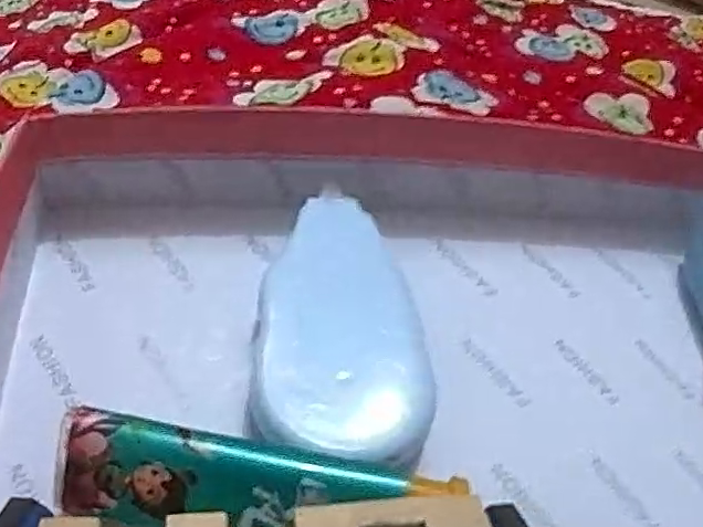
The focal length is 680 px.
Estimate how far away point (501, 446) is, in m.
0.15
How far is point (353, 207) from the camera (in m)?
0.18
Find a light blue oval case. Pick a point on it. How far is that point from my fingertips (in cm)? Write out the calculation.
Where the fingertips would meet: pixel (255, 510), depth ≈ 13.1 cm
Light blue oval case: pixel (343, 372), depth ≈ 14.4 cm
Ahead = object depth - fingertip depth = 14.4 - 13.1 = 1.3 cm
Right of the fingertips ≈ 1.9 cm
Down from the fingertips ≈ -2.6 cm
Distance = √(ahead² + right² + down²) = √(1.3² + 1.9² + (-2.6)²) = 3.5 cm
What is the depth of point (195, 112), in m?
0.17
